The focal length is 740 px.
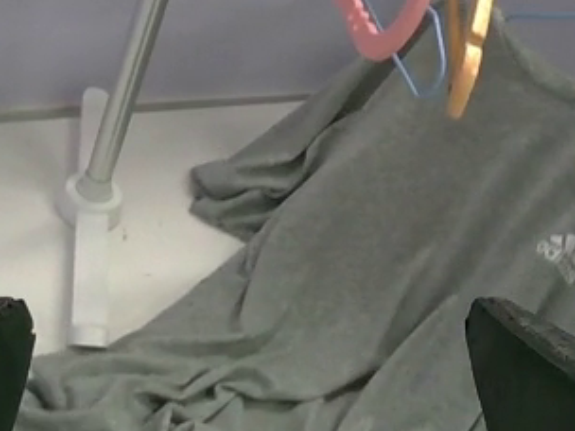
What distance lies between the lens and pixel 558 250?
0.573 metres

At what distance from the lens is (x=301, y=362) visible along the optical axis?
0.655m

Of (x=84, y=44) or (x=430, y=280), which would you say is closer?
(x=430, y=280)

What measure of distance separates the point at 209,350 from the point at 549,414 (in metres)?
0.534

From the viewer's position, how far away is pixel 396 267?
0.658 metres

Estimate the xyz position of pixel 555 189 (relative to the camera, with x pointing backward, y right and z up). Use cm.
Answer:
(-57.3, 20.6, 2.0)

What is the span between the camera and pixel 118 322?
0.619 m

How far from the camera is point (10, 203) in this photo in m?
0.683

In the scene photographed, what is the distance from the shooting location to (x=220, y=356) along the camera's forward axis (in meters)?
0.629

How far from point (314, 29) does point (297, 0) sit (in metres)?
0.067

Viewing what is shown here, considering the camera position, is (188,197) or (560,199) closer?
(560,199)

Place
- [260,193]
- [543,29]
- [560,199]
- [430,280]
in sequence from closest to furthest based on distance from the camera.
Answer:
[560,199], [430,280], [260,193], [543,29]

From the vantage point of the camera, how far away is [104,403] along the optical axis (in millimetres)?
548

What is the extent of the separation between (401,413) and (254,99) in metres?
0.545

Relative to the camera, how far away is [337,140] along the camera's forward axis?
72.0 centimetres

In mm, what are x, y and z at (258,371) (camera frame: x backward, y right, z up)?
(-624, -25, -132)

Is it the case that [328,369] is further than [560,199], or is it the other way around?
[328,369]

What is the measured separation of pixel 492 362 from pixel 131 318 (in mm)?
522

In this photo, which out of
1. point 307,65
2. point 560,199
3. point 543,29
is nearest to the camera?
point 560,199

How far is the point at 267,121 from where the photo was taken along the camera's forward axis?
0.970 meters

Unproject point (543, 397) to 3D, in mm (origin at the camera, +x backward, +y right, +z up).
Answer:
(-111, 38, -27)

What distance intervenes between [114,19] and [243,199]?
256 mm

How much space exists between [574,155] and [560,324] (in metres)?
0.131
